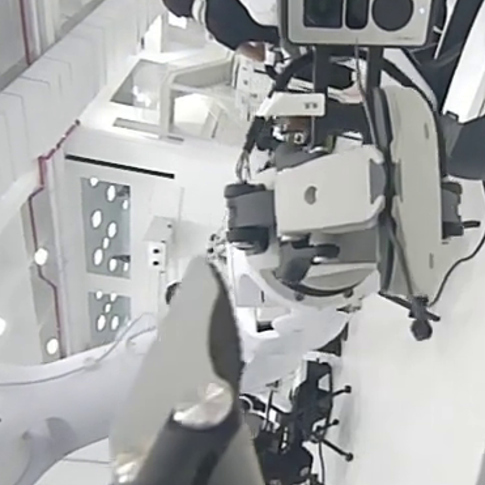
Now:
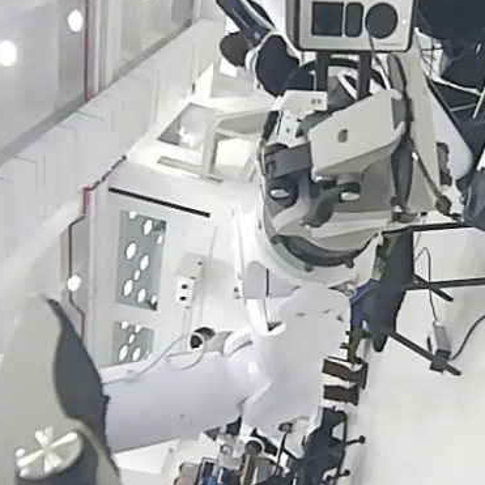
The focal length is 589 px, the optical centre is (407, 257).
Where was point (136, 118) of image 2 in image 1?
[85, 79]
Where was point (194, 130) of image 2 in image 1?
[148, 87]
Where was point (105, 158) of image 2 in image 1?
[57, 125]
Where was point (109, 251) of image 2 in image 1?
[73, 221]
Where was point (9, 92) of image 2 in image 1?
out of view
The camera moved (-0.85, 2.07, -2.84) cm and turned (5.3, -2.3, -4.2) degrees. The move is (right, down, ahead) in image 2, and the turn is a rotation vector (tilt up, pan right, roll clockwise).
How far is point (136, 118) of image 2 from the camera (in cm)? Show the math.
In image 1: (85, 79)
Lens distortion: small
Without the rotation = (85, 79) rotated by (-5.3, 2.3, 4.2) degrees = (134, 119)
Parallax in x = 134 - 136 = -2 px, too small to triangulate
Estimated depth ≈ 506.4 cm
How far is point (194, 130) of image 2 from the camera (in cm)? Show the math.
In image 1: (148, 87)
Lens distortion: small
Without the rotation = (148, 87) rotated by (-5.3, 2.3, 4.2) degrees = (192, 130)
Parallax in x = 192 - 194 = -2 px, too small to triangulate
Estimated depth ≈ 502.7 cm
